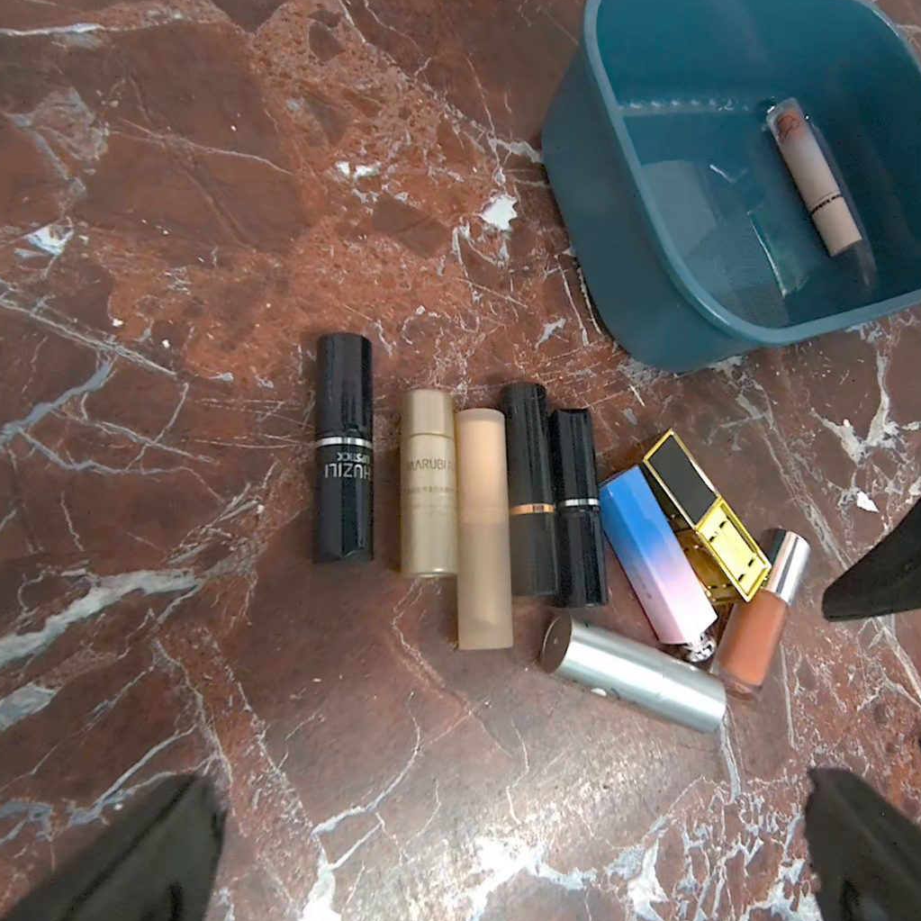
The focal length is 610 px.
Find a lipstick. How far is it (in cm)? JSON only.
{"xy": [346, 353], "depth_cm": 21.4}
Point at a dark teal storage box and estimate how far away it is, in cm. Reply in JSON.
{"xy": [640, 78], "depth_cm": 31.7}
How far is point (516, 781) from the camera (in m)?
0.22
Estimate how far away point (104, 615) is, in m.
0.18
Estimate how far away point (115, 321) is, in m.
0.20
